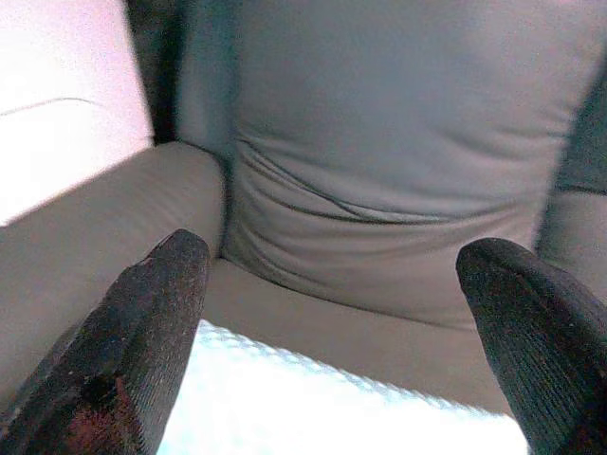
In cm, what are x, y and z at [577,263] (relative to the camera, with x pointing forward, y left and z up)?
(51.9, -37.9, -5.4)

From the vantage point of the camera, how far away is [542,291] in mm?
71

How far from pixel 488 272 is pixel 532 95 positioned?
46.9 centimetres

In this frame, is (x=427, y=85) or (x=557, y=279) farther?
(x=427, y=85)

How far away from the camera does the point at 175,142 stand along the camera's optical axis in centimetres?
74.3

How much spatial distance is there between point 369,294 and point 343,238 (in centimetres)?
9.5

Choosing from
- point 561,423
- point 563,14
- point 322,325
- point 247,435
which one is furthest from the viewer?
point 322,325

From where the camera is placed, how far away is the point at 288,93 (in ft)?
1.763

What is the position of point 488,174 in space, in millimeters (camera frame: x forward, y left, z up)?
(501, -247, 65)

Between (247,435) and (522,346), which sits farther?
(247,435)

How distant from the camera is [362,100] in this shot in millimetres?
492

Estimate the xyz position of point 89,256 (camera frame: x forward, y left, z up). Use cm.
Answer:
(51.3, 29.1, -4.5)

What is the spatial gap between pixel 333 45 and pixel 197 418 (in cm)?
45.3

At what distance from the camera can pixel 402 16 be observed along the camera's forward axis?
0.452m

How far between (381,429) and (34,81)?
23.83 inches

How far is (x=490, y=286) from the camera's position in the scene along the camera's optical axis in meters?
0.087

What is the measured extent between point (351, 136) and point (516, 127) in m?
0.207

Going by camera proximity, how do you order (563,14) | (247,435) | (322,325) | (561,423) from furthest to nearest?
(322,325)
(563,14)
(247,435)
(561,423)

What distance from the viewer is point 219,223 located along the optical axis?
27.34 inches

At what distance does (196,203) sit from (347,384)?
0.408 m

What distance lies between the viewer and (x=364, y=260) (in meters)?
0.565

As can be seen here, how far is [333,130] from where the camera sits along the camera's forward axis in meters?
0.521
